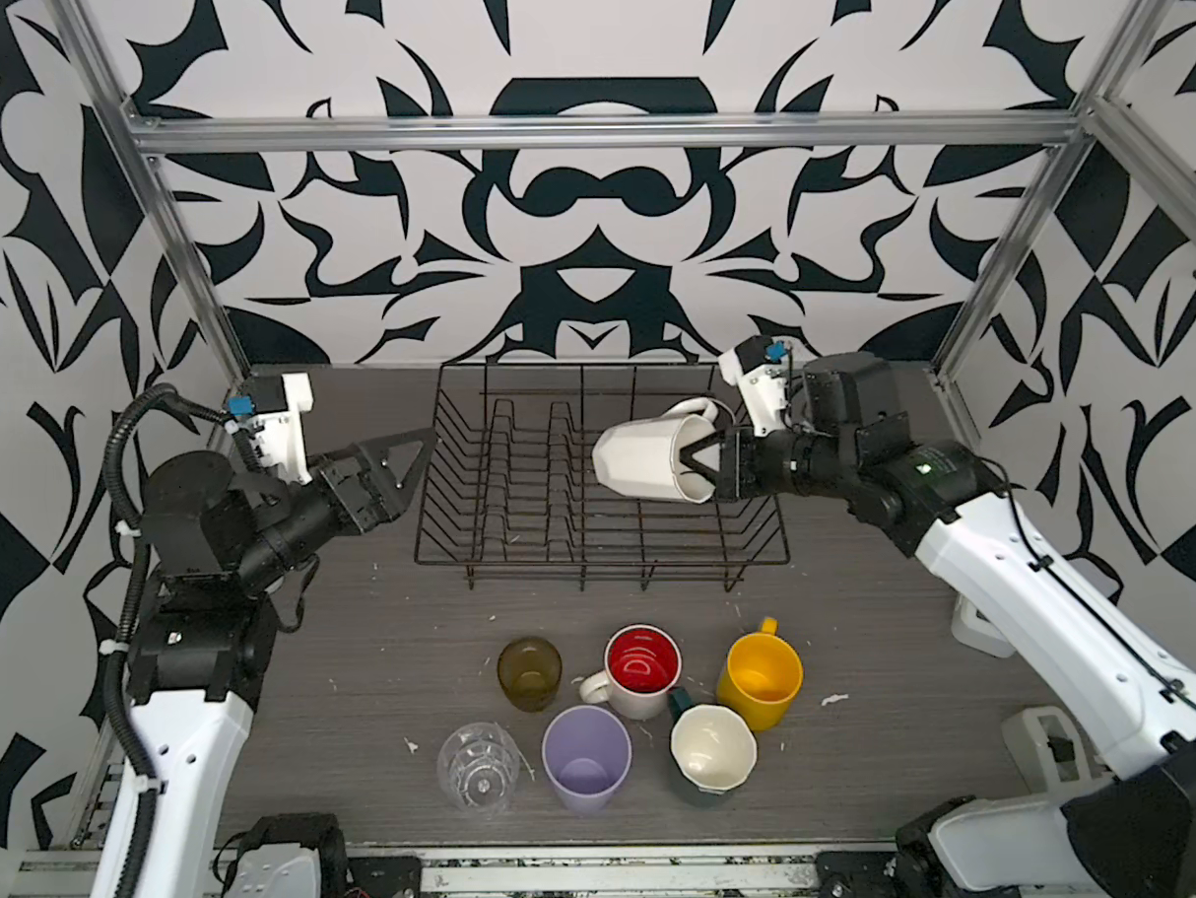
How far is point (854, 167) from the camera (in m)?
1.019
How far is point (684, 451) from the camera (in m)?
0.759
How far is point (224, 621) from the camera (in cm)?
50.7
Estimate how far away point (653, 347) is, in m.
1.248
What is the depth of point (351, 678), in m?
0.902
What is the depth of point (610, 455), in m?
0.755
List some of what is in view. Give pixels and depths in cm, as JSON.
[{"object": "cream mug dark green outside", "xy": [713, 750], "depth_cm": 84.2}, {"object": "white mug red inside", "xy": [643, 661], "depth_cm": 89.7}, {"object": "yellow mug", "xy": [762, 671], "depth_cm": 88.2}, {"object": "clear glass cup", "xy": [478, 763], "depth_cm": 83.6}, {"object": "lilac plastic cup", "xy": [587, 749], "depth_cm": 73.3}, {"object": "olive green glass cup", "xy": [529, 671], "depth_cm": 89.2}]
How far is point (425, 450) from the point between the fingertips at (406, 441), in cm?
5.6
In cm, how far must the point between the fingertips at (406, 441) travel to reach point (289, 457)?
11.1
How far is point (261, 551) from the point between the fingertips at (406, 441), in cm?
16.4
